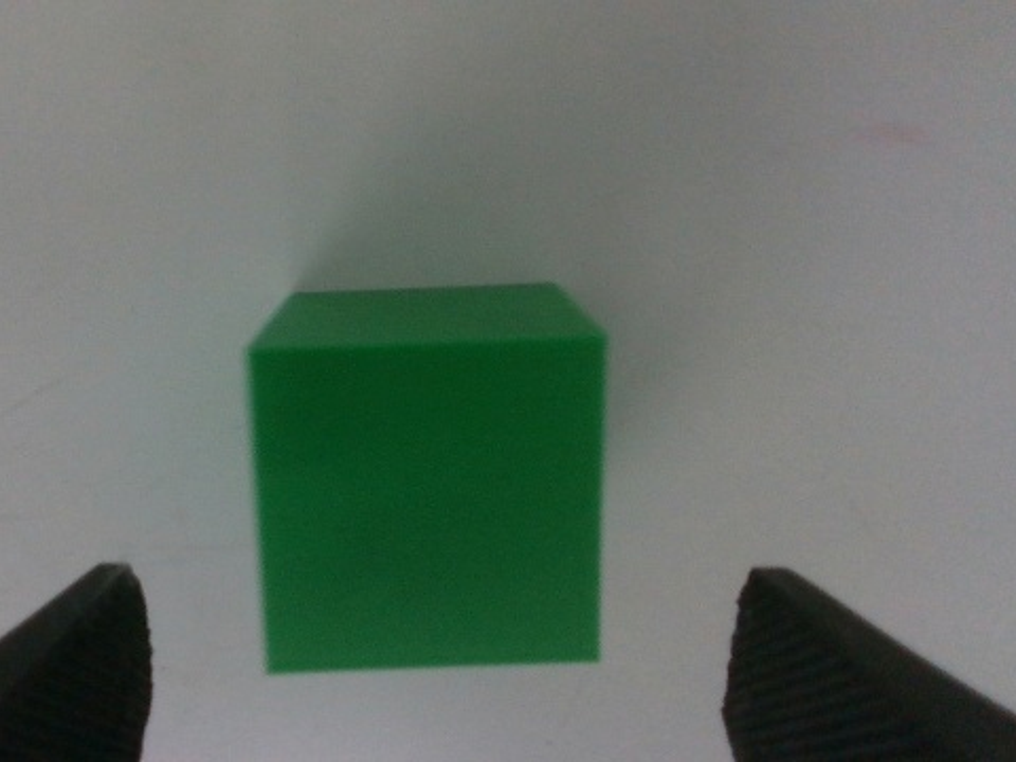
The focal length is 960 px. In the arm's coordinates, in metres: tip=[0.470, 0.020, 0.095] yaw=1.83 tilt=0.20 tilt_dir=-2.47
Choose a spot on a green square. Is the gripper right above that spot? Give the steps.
Green square: at (424, 388)
Where the gripper would land: (446, 563)
Error right in the image ≈ -0.004 m
Error up in the image ≈ 0.027 m
Image right, in the arm's axes = (cos(yaw), sin(yaw)) = (cos(1.83), sin(1.83)) = (-0.256, 0.967)
Image up, in the arm's axes = (-sin(yaw), cos(yaw)) = (-0.967, -0.256)
Move = error right × image right + error up × image up = -0.004 × (-0.256, 0.967) + 0.027 × (-0.967, -0.256) = (-0.025, -0.011) m
New position = tip + move = (0.470, 0.020) + (-0.025, -0.011) = (0.445, 0.009) m
Length of the move = √((-0.025)² + (-0.011)²) = 0.027 m
Lined up (within 0.02 m)? 0.027 ≥ 0.02, so no
